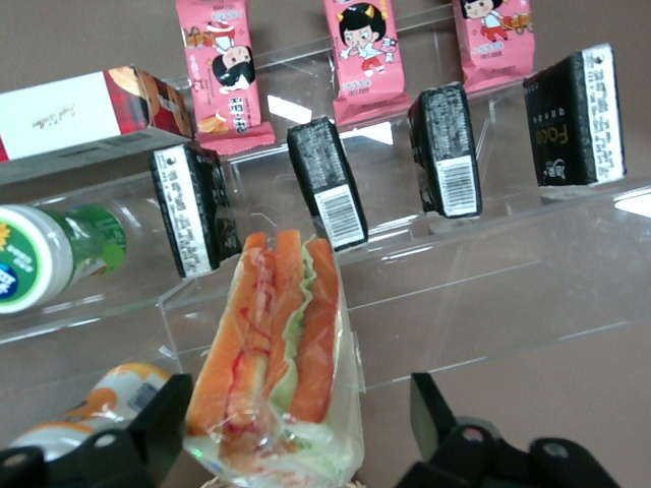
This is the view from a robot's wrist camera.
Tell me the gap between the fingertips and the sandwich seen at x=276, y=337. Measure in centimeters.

2.3cm.

